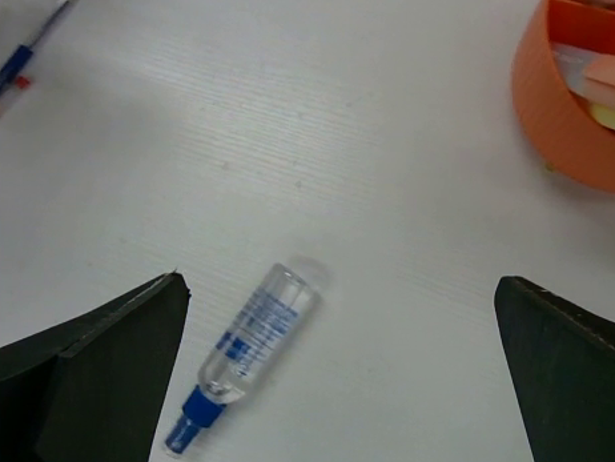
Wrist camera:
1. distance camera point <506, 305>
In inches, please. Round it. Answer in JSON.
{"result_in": 5}
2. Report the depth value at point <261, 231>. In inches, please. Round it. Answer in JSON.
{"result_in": 14}
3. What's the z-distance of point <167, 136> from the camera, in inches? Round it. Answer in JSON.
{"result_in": 15}
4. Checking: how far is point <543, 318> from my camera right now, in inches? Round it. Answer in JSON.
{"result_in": 4}
